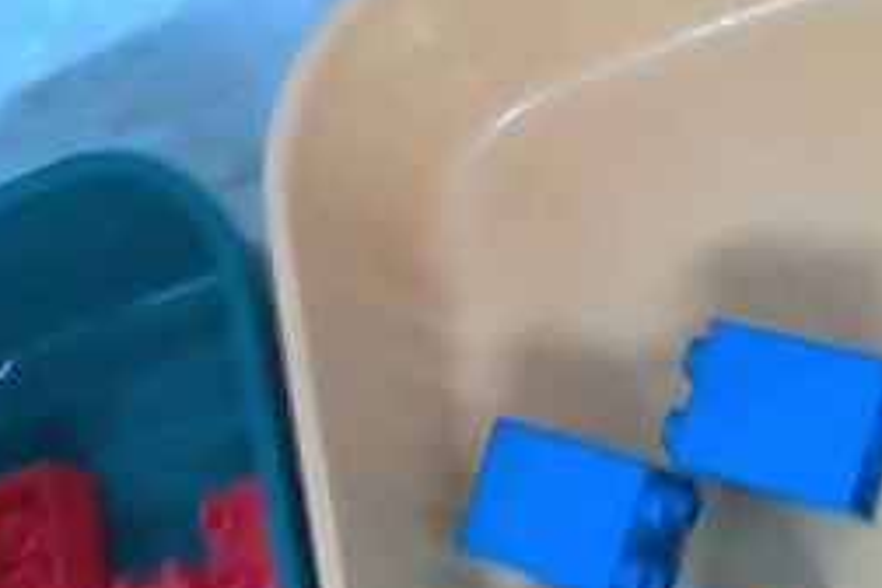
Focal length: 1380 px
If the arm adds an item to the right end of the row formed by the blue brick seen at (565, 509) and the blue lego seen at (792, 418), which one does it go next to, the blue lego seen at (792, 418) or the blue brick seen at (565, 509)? The blue lego
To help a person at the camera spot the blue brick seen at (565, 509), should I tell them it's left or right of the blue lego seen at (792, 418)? Left
